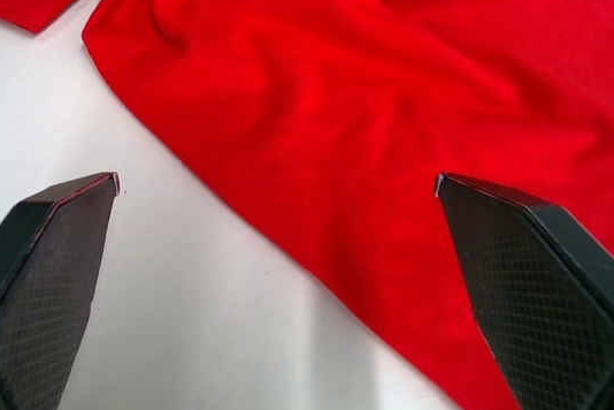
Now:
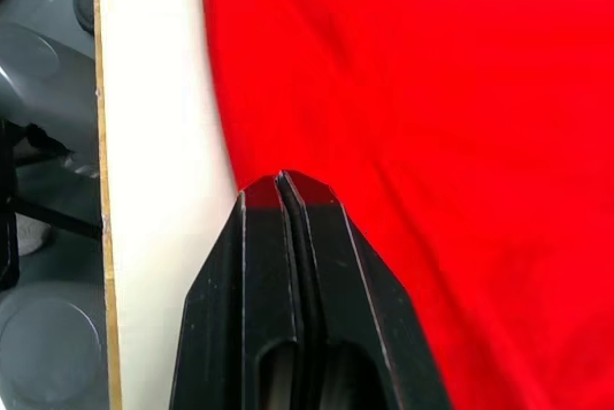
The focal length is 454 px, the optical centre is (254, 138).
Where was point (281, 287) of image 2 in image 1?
on the gripper
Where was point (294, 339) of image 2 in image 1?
on the gripper
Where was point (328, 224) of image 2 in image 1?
on the gripper
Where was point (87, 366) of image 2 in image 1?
out of view
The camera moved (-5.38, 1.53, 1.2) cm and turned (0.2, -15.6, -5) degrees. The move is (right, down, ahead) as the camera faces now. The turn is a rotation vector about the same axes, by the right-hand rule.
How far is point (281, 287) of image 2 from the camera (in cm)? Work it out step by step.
In image 1: it moves with the camera, so can't triangulate
Estimated depth ≈ 6.1 cm
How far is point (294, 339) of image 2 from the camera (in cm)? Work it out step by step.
In image 1: it moves with the camera, so can't triangulate
Estimated depth ≈ 5.5 cm
